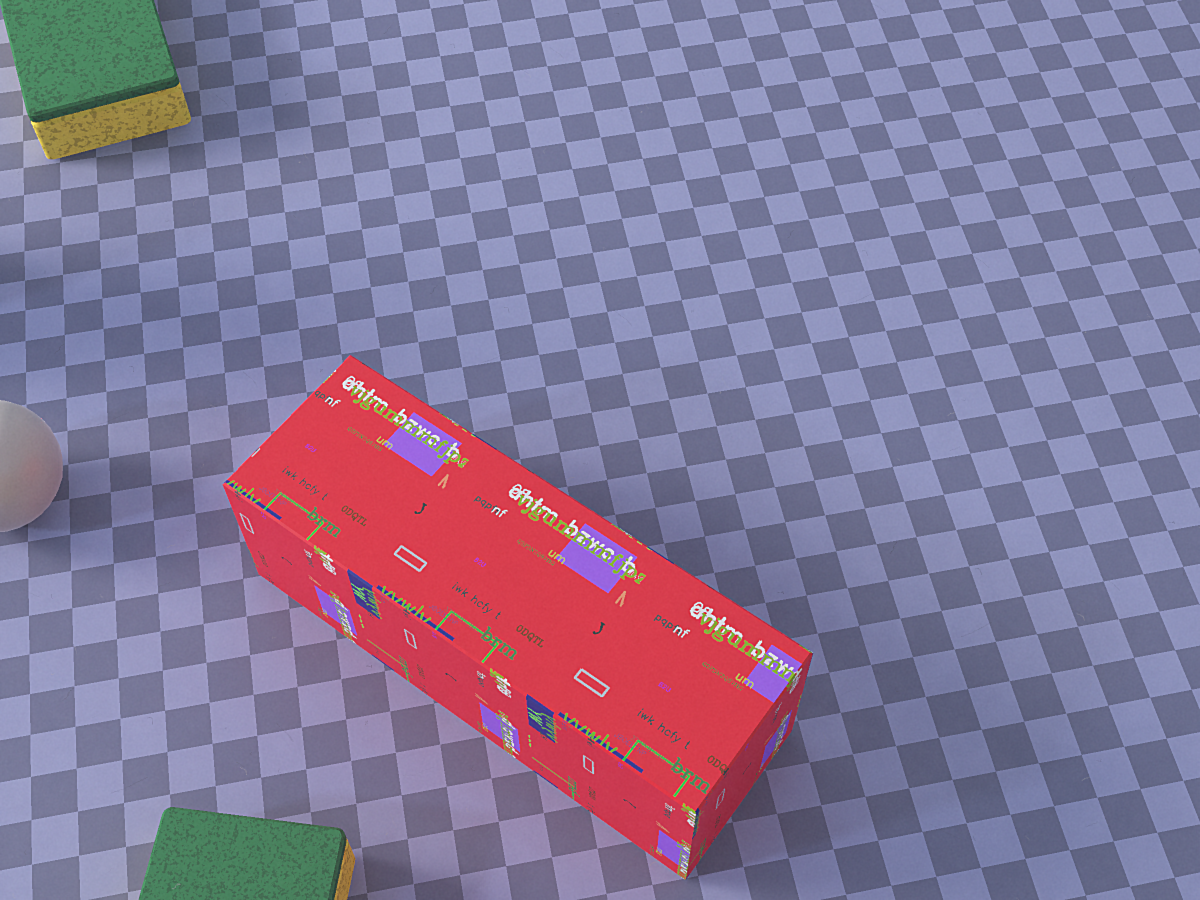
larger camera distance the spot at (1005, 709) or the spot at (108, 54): the spot at (108, 54)
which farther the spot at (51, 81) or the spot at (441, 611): the spot at (51, 81)
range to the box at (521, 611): 51 cm
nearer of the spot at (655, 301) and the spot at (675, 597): the spot at (675, 597)
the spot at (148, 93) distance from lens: 68 cm
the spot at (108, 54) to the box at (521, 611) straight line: 34 cm
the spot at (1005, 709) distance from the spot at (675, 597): 14 cm
